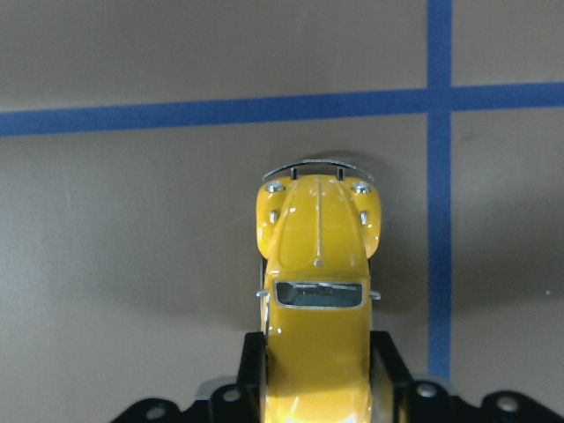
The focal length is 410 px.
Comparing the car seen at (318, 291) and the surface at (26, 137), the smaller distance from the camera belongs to the car seen at (318, 291).
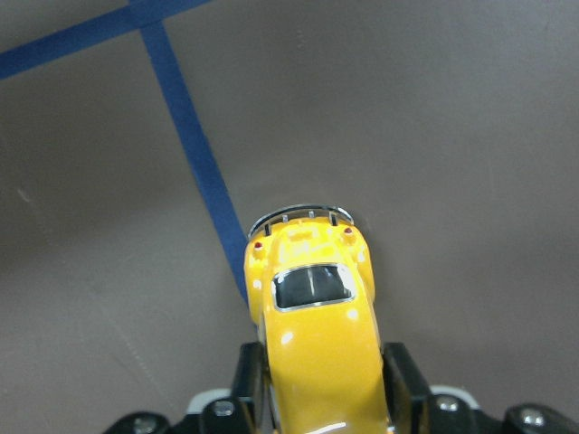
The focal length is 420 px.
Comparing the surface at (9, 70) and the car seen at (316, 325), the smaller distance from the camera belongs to the car seen at (316, 325).
